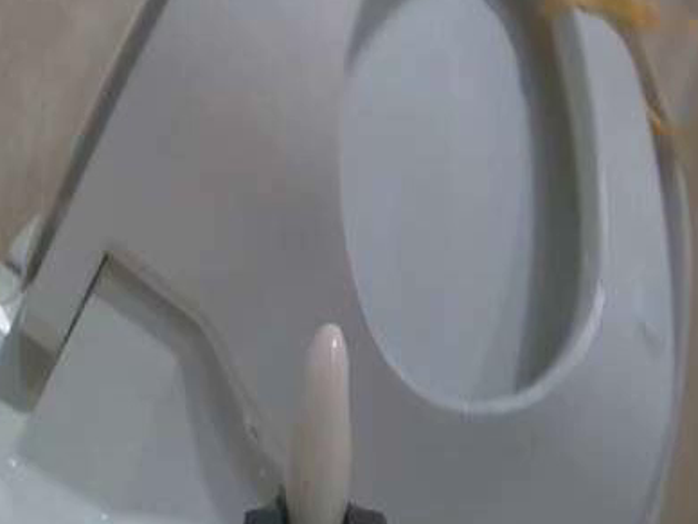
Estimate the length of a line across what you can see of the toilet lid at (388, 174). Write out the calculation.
Real size ~ 37.4 cm
Opposite edges: (139, 31), (680, 342)
Size in the image = sqrt((680 - 139)**2 + (342 - 31)**2) = 624 px
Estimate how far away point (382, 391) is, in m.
0.314
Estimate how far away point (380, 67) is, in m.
0.398
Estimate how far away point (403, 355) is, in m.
0.384
